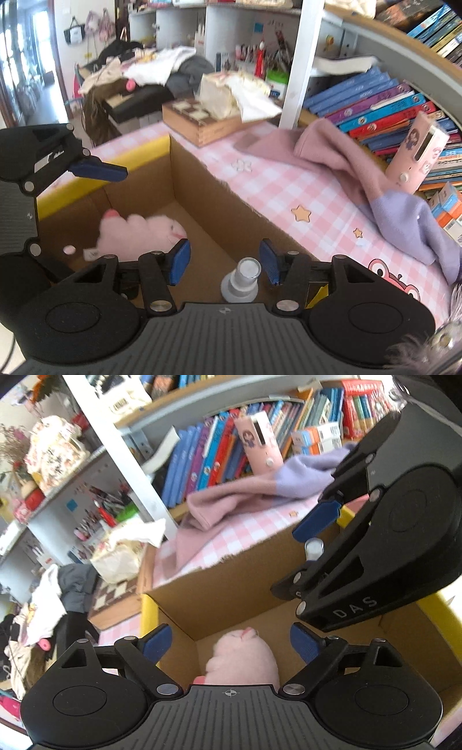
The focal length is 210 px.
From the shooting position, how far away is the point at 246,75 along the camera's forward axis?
0.41m

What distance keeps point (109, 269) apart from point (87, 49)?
257.6 centimetres

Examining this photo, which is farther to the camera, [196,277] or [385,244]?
[385,244]

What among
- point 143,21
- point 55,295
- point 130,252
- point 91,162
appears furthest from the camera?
point 143,21

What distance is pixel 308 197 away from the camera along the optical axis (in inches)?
13.95

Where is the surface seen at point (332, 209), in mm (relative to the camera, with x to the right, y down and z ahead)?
(187, 31, 338)

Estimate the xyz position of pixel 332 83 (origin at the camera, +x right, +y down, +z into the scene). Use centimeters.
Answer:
(26.8, -27.1, 43.6)

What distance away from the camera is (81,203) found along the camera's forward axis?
0.20m

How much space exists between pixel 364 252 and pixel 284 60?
58.5cm

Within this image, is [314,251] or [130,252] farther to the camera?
[314,251]

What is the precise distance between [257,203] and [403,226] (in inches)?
10.26

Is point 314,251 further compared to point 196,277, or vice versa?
point 314,251

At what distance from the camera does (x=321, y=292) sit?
0.447ft

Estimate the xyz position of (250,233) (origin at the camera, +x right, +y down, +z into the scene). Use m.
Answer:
(0.025, 0.039, 0.198)

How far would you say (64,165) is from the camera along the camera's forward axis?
11.9 centimetres

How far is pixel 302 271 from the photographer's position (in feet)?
0.26

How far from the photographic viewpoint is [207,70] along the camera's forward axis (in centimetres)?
56.8

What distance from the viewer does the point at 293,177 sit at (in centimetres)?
38.6

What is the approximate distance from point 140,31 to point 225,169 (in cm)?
120.8

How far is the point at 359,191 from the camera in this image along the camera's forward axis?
33.7 centimetres

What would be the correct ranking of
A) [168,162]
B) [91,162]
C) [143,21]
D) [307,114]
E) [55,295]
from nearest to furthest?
[55,295] < [91,162] < [168,162] < [307,114] < [143,21]

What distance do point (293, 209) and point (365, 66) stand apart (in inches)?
13.14

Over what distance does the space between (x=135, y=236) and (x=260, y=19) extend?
0.88 metres
